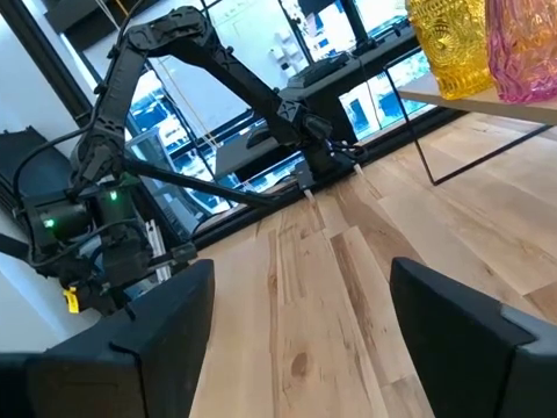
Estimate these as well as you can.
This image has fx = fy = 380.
what in-plane offset gets the end effector aligned with the pink vase at <543, 53> in the wrist cam view
Measure in m. Answer in JSON. Use signs: + is left and down.
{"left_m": -0.15, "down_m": -0.06}

wrist cam says up or down from the gripper's centerline for the amber-yellow vase at <448, 21>? Answer in JSON.
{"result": "up"}

How far should you strafe to line up with the amber-yellow vase at <448, 21>, in m? Answer in JSON. Use signs: + is left.
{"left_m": -0.14}

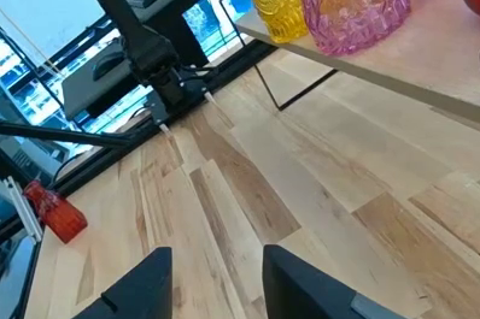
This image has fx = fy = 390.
what in-plane offset gets the end effector aligned with the pink vase at <357, 7> in the wrist cam view
Measure in m. Answer in JSON. Use signs: + is left and down.
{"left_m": -0.11, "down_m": -0.08}

wrist cam says up or down from the gripper's centerline for the yellow vase at <285, 7>? Answer in JSON.
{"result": "up"}

How far should you strafe to line up with the yellow vase at <285, 7>, in m? Answer in JSON. Count left as positive.
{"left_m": -0.08}

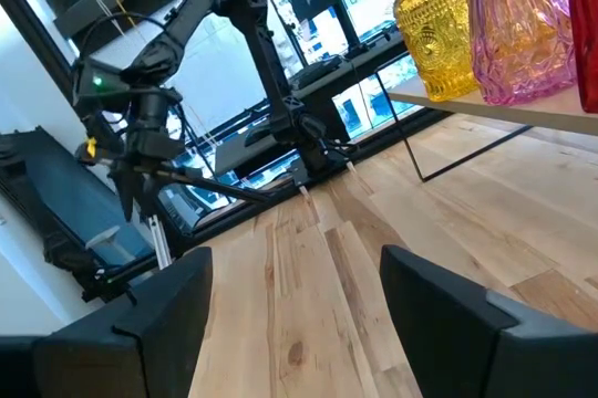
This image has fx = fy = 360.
what in-plane offset gets the end effector aligned with the amber-yellow vase at <432, 20> in the wrist cam view
Measure in m. Answer in JSON. Use signs: + is left and down.
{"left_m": -0.14, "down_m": -0.09}

wrist cam says up or down from the gripper's centerline for the pink vase at <521, 29>? Answer in JSON.
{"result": "up"}

How far should you strafe to line up with the red vase at <590, 50>, in m? Answer in JSON. Use signs: + is left.
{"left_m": -0.15}

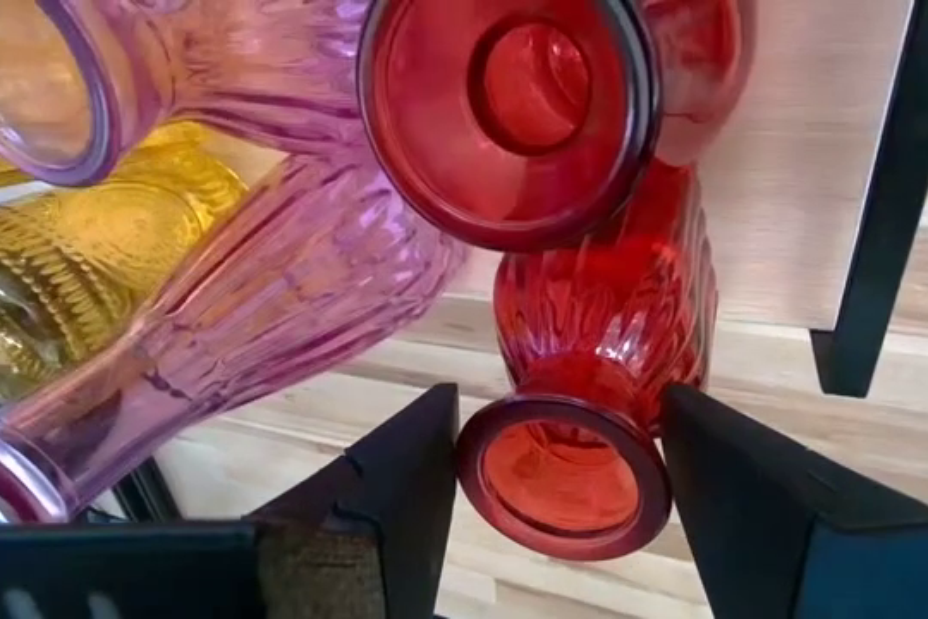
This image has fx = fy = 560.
what in-plane offset gets the end effector aligned with the amber-yellow vase at <64, 255> in the wrist cam view
Measure in m. Answer in JSON. Positive means left and down.
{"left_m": 0.16, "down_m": -0.01}

wrist cam says up or down from the gripper's centerline for the black shelf leg at <889, 203>? Answer in JSON.
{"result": "up"}

How far should you strafe to line up with the black shelf leg at <889, 203>, in m? Answer in JSON. Count left as positive.
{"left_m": -0.08}

